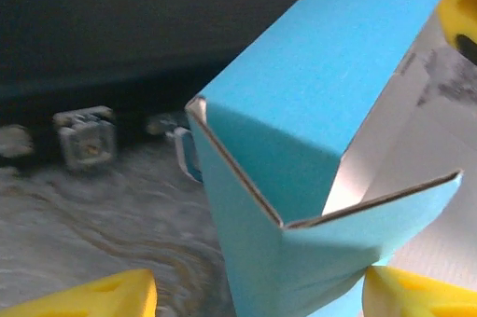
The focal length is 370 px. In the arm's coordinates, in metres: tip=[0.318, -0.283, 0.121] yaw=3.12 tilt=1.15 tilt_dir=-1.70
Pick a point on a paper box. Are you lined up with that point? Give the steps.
Paper box: at (277, 119)
Spot straight below the gripper: (257, 288)
Offset right in the picture: about -0.006 m (as if seen from straight overhead; perspective puts the point's pixel right of the landing spot)
Offset up in the picture: about 0.016 m
Picture right, in the arm's axes = (cos(yaw), sin(yaw)) = (cos(3.12), sin(3.12)) = (-1.000, 0.022)
Picture up, in the arm's axes = (-sin(yaw), cos(yaw)) = (-0.022, -1.000)
Move = offset right * picture right + offset up * picture up = -0.006 * (-1.000, 0.022) + 0.016 * (-0.022, -1.000) = (0.006, -0.016) m
Target = tip + move = (0.318, -0.283) + (0.006, -0.016) = (0.324, -0.299) m
Length of the move = sqrt(0.006^2 + (-0.016)^2) = 0.017 m
Lined up (within 0.02 m)? 0.017 < 0.02, so yes
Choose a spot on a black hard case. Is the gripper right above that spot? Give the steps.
Black hard case: at (121, 19)
Spot straight below the gripper: (257, 288)
Offset right in the picture: about -0.069 m
Offset up in the picture: about 0.155 m
Picture right, in the arm's axes = (cos(yaw), sin(yaw)) = (cos(3.12), sin(3.12)) = (-1.000, 0.022)
Picture up, in the arm's axes = (-sin(yaw), cos(yaw)) = (-0.022, -1.000)
Move = offset right * picture right + offset up * picture up = -0.069 * (-1.000, 0.022) + 0.155 * (-0.022, -1.000) = (0.066, -0.157) m
Target = tip + move = (0.318, -0.283) + (0.066, -0.157) = (0.384, -0.440) m
Length of the move = sqrt(0.066^2 + (-0.157)^2) = 0.170 m
Lined up (within 0.02 m)? 0.170 >= 0.02, so no
